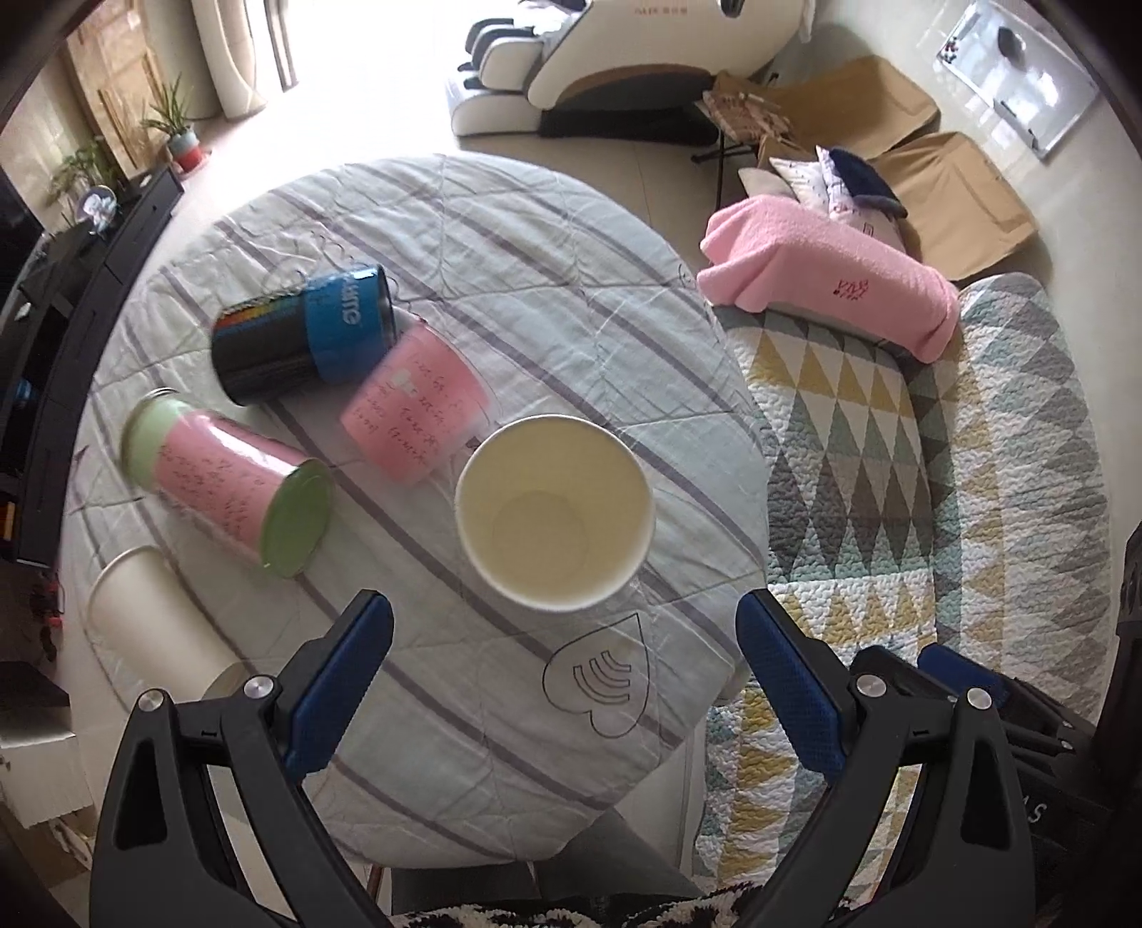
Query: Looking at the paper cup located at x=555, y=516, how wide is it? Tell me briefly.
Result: It measures about 7 centimetres.
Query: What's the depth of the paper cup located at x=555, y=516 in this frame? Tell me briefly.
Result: About 24 centimetres from the camera.
